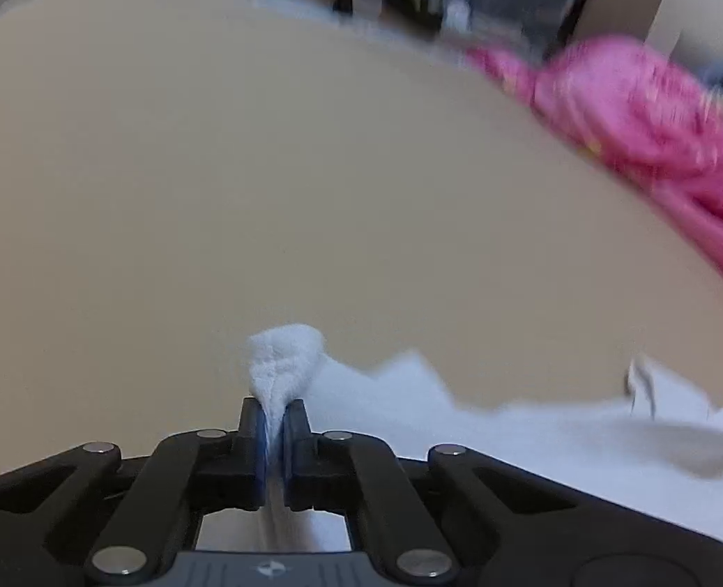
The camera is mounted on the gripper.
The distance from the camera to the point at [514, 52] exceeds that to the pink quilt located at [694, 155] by thirty-nine inches.
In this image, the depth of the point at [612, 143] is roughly forty-three inches.
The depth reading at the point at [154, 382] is nine inches.
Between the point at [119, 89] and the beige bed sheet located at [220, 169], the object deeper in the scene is the point at [119, 89].
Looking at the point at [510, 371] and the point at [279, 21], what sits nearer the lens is the point at [510, 371].
